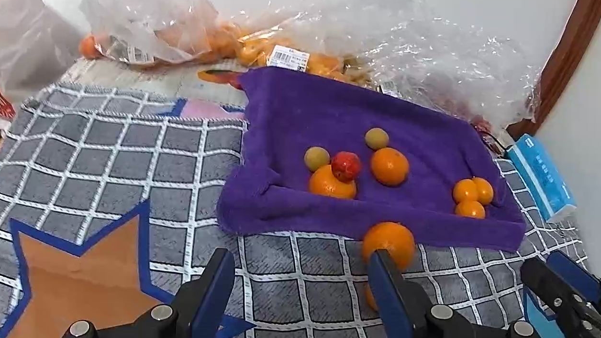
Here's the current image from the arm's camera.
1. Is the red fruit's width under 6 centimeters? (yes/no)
yes
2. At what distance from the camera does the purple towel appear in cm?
Close to 37.3 centimeters.
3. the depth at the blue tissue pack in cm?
Depth: 37.5 centimeters.
